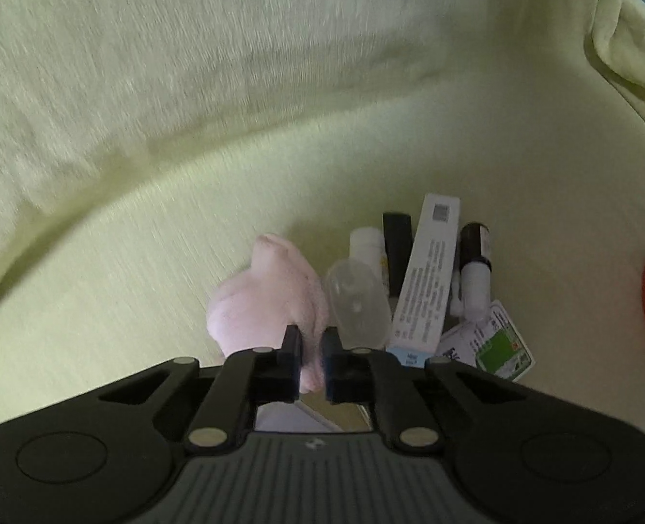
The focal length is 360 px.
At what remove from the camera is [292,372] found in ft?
0.335

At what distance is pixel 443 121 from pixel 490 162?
59 millimetres

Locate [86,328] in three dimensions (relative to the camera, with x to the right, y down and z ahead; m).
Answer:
(-0.181, 0.051, 0.234)

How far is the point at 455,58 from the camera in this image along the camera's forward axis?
1.082 ft

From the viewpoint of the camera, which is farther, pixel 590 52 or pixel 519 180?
pixel 590 52

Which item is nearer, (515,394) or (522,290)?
(515,394)

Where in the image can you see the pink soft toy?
(270, 306)

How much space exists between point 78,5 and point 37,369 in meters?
0.264

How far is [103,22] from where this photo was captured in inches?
5.07

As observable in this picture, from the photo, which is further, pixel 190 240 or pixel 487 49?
pixel 487 49

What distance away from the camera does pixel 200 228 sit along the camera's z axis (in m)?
0.263

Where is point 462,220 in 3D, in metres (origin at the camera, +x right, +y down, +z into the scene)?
(0.109, -0.032, 0.267)

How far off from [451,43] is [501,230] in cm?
20.5

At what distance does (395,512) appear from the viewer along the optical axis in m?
0.045

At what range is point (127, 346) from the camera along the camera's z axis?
23.0 cm

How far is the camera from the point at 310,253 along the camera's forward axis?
0.256 m

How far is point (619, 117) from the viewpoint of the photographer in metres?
0.335

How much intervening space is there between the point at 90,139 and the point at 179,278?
117 mm

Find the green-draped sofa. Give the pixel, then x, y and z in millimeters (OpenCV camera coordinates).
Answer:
(178,141), at (-99, -83, 227)
